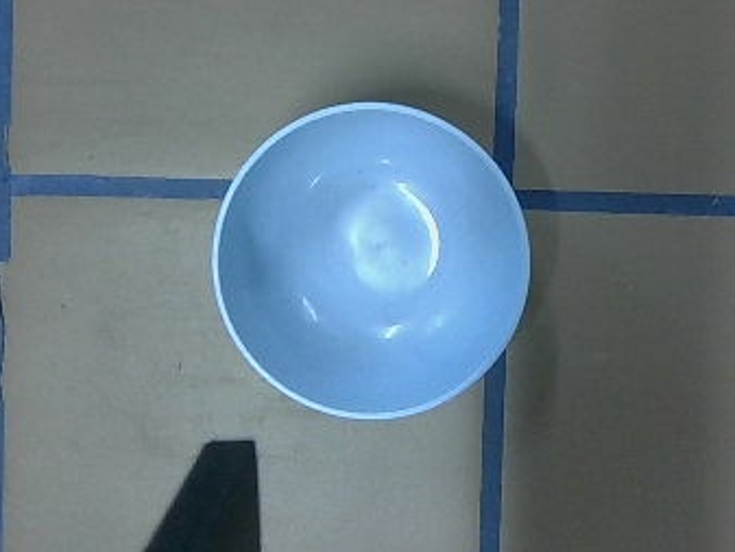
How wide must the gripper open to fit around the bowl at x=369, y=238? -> ~13.9 cm
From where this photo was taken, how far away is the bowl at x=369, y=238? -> ~48.9 cm
